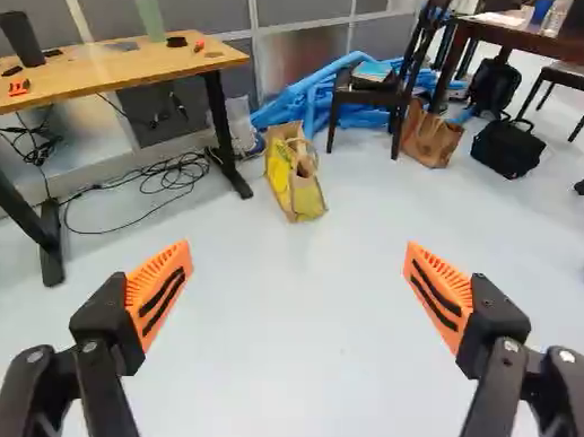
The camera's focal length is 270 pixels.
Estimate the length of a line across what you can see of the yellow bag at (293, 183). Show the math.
Actual span ≈ 52.7 cm
Opposite edges: (283, 125), (301, 221)
Span in pixels = sqrt((301 - 283)^2 + (221 - 125)^2) = 98 px
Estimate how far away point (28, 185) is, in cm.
138.1
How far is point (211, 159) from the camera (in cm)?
176.5
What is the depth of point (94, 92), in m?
0.815
